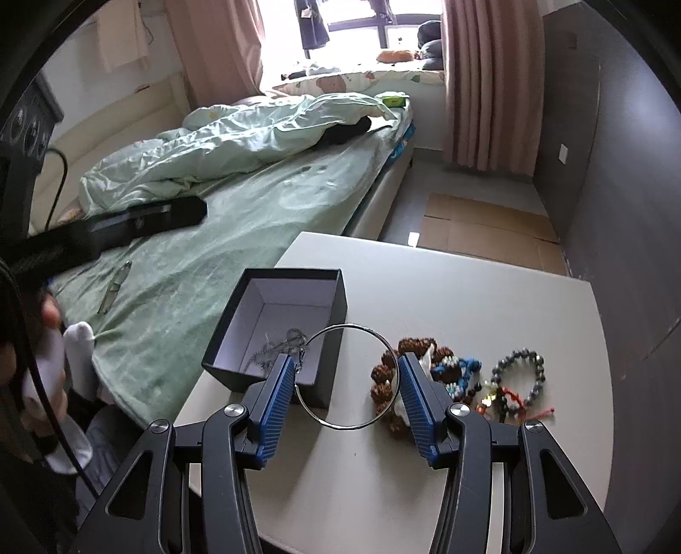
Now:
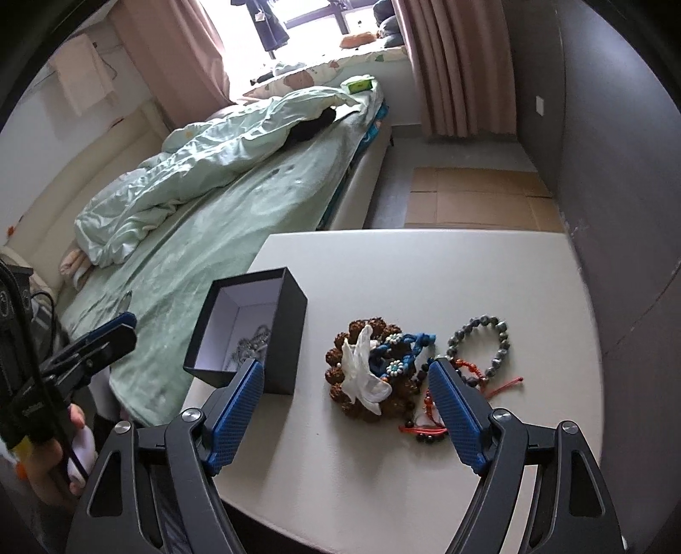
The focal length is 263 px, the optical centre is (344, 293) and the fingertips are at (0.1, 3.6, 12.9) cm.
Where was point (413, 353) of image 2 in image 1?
[466, 378]
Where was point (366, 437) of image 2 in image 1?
[409, 459]
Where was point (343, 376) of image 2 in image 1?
[391, 395]
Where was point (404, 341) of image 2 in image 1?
[459, 365]
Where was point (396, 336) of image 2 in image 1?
[452, 359]
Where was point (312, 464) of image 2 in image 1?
[347, 487]
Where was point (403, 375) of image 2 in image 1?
[457, 398]
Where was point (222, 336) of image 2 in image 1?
[243, 333]
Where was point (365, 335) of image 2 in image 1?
[428, 354]
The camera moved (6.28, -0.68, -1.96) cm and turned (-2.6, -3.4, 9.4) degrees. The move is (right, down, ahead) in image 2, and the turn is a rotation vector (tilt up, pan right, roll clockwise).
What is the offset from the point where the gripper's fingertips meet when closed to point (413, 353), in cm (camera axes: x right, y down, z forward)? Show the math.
Match in image 1: (466, 378)
Lens distortion: too large to triangulate
Depth ≈ 20.4 cm
Right of the camera ≈ 5.6 cm
Down from the camera ≈ 4.9 cm
Offset = (right, down, depth) - fingertips = (5.6, 4.9, 20.4) - (0.1, 3.6, 12.9) = (5.5, 1.3, 7.5) cm
If I closed now, would that point be between the fingertips? no
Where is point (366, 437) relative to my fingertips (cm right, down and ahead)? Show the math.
Match in image 1: (409, 459)
Lens distortion: too large to triangulate
Depth ≈ 19.1 cm
Right of the camera ≈ 1.8 cm
Down from the camera ≈ 11.6 cm
Offset = (right, down, depth) - fingertips = (1.8, 11.6, 19.1) - (0.1, 3.6, 12.9) = (1.7, 8.0, 6.2) cm
If I closed now, would that point be between the fingertips? no
